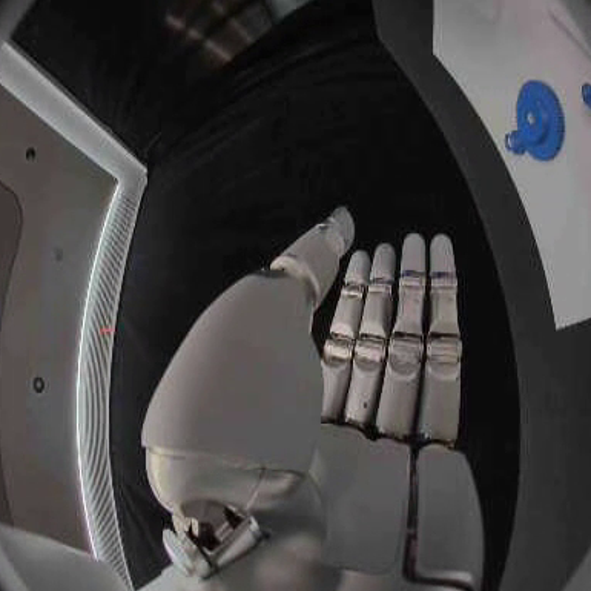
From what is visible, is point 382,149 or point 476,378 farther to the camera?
point 382,149

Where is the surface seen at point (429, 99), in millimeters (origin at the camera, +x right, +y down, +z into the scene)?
(264, -317, 294)

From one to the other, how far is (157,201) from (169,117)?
1.712ft

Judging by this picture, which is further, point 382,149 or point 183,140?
point 183,140

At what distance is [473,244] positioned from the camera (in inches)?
18.62

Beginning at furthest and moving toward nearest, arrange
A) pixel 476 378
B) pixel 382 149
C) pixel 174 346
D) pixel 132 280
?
pixel 132 280, pixel 174 346, pixel 382 149, pixel 476 378

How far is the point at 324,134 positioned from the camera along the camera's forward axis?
0.757 m

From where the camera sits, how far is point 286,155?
812 mm

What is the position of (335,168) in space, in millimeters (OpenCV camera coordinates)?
(146, -378, 708)

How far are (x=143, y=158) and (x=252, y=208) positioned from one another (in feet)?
4.723

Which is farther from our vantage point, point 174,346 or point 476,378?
point 174,346

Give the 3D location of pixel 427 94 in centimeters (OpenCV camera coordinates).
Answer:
(26.3, -32.6, 29.4)

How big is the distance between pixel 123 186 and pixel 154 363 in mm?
1240

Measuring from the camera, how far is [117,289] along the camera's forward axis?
1.245m

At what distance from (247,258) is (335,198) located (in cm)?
36.9

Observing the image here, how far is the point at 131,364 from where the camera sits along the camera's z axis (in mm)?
1045

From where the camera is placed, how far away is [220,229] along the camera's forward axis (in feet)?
2.896

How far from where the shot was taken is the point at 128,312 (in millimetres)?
1154

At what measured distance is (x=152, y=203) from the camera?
1267 mm

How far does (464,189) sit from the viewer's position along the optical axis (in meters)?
0.504

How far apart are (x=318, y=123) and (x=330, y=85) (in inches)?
9.01

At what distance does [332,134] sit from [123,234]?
1.606 meters

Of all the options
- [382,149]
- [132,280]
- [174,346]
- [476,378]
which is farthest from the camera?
[132,280]
